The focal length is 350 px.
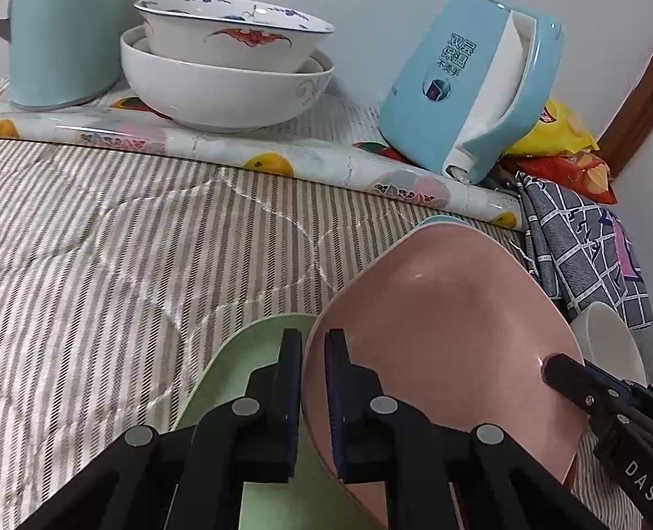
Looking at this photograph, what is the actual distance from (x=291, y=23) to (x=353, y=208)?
0.696 ft

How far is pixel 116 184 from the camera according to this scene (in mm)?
214

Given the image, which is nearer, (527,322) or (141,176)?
(527,322)

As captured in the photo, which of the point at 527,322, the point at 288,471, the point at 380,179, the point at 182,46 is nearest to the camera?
the point at 288,471

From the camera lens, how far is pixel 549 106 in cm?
38.6

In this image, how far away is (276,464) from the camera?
0.07 m

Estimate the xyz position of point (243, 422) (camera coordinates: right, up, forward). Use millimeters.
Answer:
(-19, -37, 73)

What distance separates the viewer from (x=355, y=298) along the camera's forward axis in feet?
0.50

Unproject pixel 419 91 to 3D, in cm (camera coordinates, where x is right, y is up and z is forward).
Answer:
(9.5, 17.1, 30.4)

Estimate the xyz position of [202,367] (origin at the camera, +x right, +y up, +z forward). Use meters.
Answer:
(-0.065, -0.055, 0.168)

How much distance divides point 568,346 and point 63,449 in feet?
0.88

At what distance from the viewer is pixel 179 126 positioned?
9.40 inches

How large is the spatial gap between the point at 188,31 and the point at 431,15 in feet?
1.03

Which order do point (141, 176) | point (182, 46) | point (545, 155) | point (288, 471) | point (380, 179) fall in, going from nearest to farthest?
point (288, 471), point (182, 46), point (141, 176), point (380, 179), point (545, 155)

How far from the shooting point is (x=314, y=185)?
0.927 feet

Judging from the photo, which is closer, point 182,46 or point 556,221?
point 182,46

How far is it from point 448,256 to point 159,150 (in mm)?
217

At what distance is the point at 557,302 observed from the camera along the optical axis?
0.998ft

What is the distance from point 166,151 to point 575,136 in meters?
0.50

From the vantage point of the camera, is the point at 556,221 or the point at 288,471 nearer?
the point at 288,471

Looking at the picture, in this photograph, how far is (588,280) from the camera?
0.27 m

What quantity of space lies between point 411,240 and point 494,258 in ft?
0.17

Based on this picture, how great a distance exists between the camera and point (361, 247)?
0.26 m
